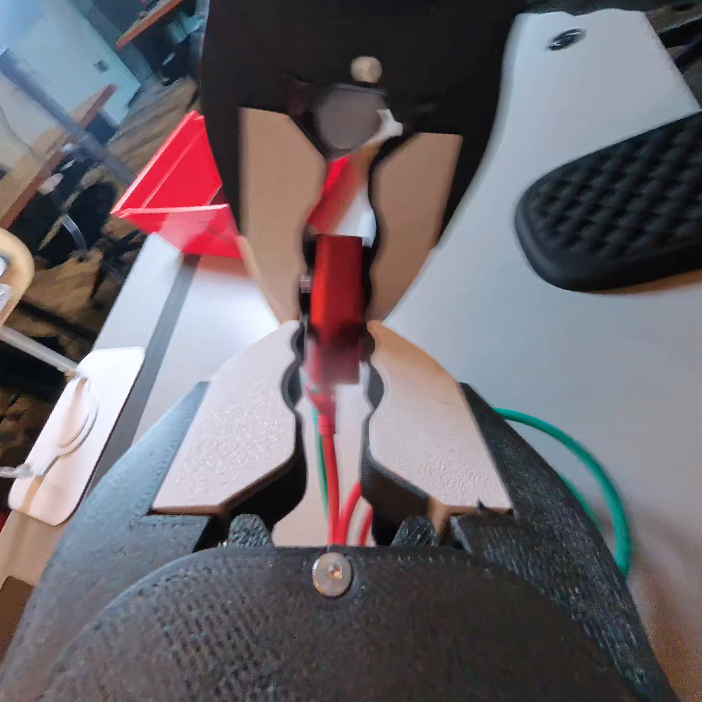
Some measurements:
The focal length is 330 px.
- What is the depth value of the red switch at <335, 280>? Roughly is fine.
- 133 mm.
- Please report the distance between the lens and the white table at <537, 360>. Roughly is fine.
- 242 mm.
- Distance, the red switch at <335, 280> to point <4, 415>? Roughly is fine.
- 2859 mm.
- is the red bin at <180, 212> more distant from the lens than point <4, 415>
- No.
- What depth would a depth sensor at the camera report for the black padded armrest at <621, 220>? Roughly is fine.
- 244 mm.
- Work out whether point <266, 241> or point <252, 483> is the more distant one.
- Point <266, 241>.
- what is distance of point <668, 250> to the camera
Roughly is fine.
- 222 mm.
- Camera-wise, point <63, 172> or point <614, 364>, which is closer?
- Point <614, 364>.
